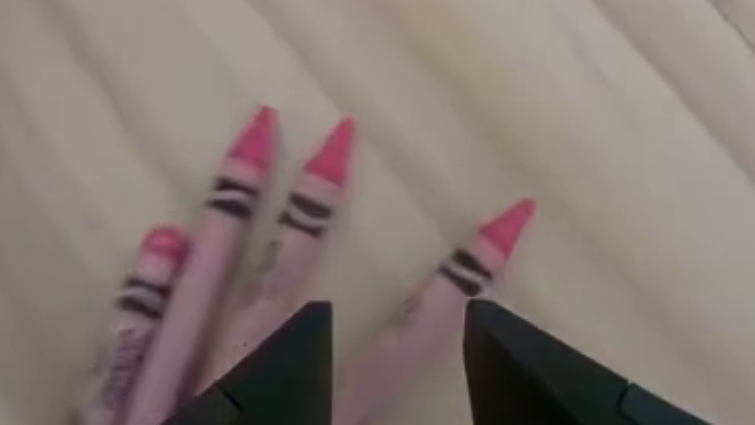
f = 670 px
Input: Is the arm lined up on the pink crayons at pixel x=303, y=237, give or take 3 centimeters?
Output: yes
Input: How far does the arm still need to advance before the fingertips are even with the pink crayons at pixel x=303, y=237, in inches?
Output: 1.0
